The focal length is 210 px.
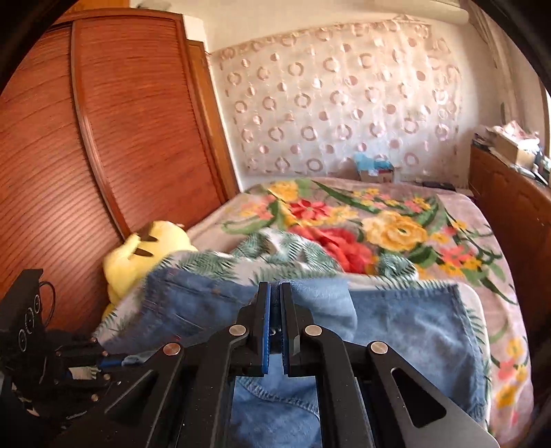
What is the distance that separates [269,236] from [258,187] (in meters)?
0.701

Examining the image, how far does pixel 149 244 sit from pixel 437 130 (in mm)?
2057

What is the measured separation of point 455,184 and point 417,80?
948mm

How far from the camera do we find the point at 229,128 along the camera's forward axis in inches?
79.84

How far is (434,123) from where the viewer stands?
1207 mm

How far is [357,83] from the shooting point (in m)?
1.336

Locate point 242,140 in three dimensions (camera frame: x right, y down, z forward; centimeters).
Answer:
(-31.1, -98.2, 206.3)

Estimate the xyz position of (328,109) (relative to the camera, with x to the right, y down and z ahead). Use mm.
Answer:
(475, -1073, 1568)

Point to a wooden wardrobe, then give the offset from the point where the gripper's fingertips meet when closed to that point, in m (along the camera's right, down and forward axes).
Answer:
(103, 137), offset (-0.665, -0.422, 0.456)

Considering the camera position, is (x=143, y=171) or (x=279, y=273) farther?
(x=143, y=171)

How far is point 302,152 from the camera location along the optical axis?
1895 mm

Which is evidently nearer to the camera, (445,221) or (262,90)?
(445,221)

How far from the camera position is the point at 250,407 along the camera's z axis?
17.9 centimetres

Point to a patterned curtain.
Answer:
(344,103)

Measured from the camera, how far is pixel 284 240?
0.726m

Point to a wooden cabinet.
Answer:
(509, 206)

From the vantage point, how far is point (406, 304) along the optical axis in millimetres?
262

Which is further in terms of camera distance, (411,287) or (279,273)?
(279,273)

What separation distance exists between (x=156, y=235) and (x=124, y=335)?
0.458 meters

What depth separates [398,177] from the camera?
5.189 feet
